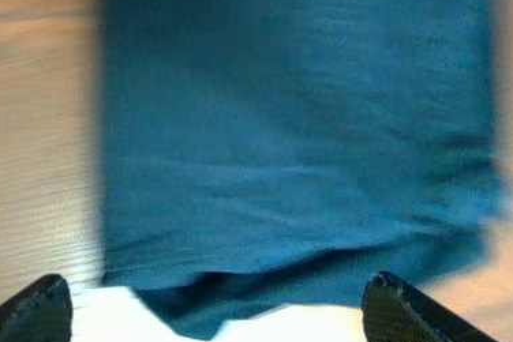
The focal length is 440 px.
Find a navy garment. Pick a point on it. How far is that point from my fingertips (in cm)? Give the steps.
Where the fingertips would meet: at (214, 296), depth ~ 9.5 cm
Navy garment: at (302, 177), depth ~ 27.7 cm
Ahead = object depth - fingertip depth = 27.7 - 9.5 = 18.2 cm
Right of the fingertips ~ 5.3 cm
Down from the fingertips ~ -1.0 cm
Total distance = sqrt(ahead**2 + right**2 + down**2) = sqrt(18.2**2 + 5.3**2 + (-1.0)**2) = 19.0 cm
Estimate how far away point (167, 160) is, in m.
0.259
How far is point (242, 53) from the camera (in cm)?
26.5
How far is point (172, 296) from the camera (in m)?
0.268
